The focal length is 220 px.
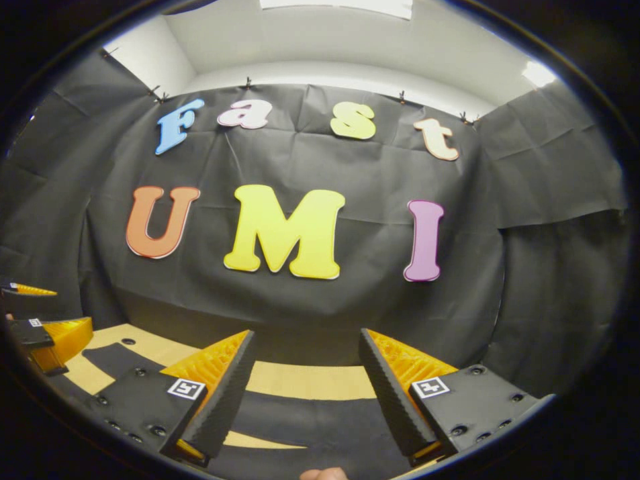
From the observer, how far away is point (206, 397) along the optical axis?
5.6 cm

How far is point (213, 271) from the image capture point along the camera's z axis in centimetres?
60.4

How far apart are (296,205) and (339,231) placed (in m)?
0.16

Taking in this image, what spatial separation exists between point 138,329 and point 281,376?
64.7 cm

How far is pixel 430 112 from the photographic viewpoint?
33.77 inches

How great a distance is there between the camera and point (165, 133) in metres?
0.64

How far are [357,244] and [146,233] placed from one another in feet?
2.43

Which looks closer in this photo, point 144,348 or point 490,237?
point 144,348

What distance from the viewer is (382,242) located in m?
0.68

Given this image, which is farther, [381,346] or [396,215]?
[396,215]

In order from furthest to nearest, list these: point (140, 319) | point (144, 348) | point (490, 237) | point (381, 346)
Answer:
1. point (490, 237)
2. point (140, 319)
3. point (144, 348)
4. point (381, 346)

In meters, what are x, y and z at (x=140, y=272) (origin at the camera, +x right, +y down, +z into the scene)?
(-0.635, 0.128, 0.554)

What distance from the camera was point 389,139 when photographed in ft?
2.65

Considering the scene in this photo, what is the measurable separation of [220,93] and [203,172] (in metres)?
0.54

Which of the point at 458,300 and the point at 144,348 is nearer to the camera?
the point at 144,348

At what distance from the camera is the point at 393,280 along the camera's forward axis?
0.66 metres

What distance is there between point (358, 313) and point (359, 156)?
2.117 ft

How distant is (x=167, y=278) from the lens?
22.56 inches

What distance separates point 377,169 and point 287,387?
0.88m

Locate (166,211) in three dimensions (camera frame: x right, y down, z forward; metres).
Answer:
(-0.532, -0.120, 0.606)

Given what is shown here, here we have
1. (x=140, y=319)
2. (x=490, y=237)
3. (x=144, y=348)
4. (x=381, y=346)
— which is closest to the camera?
(x=381, y=346)

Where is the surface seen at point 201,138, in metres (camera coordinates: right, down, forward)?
(-0.460, -0.465, 0.670)

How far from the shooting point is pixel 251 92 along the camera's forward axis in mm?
765
